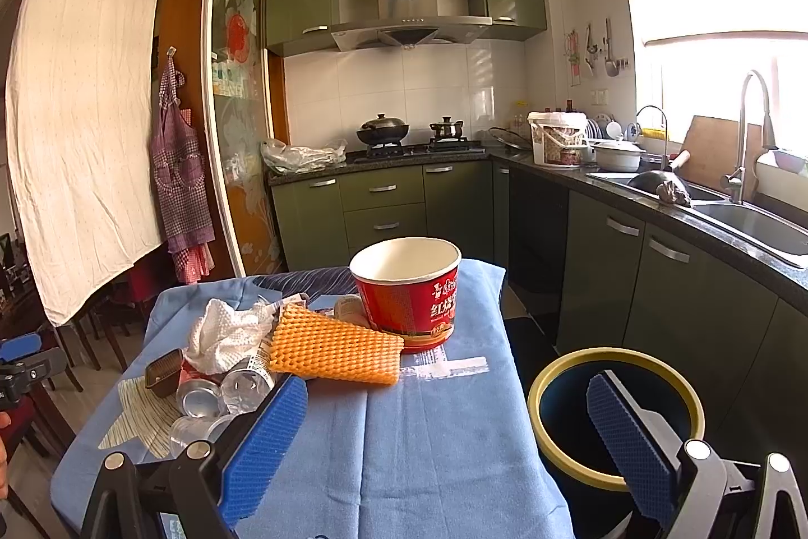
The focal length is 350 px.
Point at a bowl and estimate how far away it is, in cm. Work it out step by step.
Pixel: (409, 291)
Edges: (357, 287), (456, 298)
Span in pixels = sqrt((456 - 357)**2 + (298 - 287)**2) = 100 px
Physical span ~ 11.4 cm
Distance = focal length * physical span / span in pixels = 350 * 11.4 / 100 = 39.9 cm
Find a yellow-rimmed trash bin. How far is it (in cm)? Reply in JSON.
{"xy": [569, 422], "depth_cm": 46.8}
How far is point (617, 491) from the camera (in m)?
0.267
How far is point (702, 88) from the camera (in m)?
0.951
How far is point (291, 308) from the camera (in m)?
0.347
